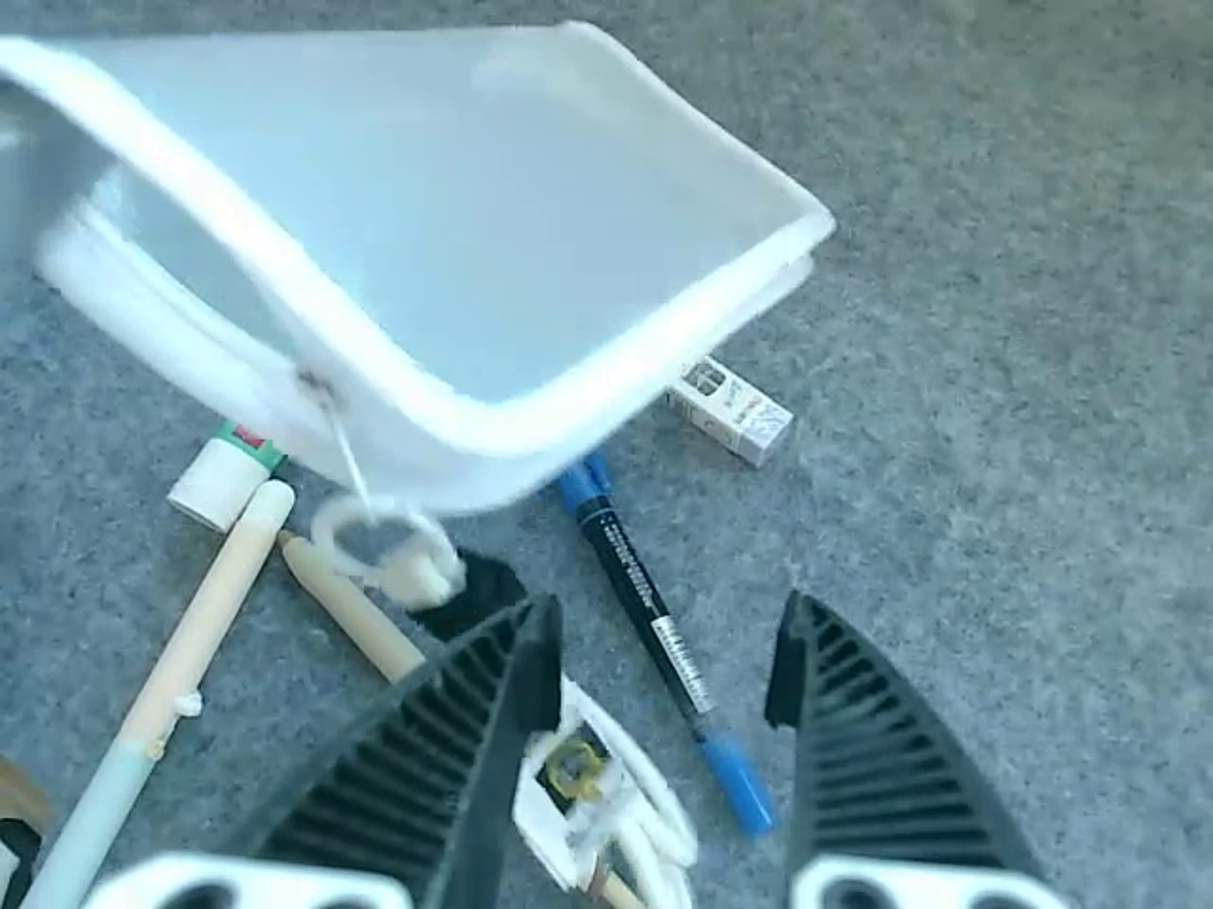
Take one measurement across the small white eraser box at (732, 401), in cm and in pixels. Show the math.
Actual size ≈ 2.1 cm
Endpoints: (708, 437), (747, 381)
Size in the image = sqrt((747 - 708)^2 + (437 - 381)^2) = 68 px
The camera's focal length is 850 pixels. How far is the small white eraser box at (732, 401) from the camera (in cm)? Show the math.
Distance = focal length * actual size / size in the image = 850 * 2.1 / 68 = 26.2 cm
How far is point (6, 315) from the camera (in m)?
0.284
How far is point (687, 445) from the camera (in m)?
0.263
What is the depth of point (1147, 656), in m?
0.235
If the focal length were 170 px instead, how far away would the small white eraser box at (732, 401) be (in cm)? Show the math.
Distance = focal length * actual size / size in the image = 170 * 2.1 / 68 = 5.2 cm
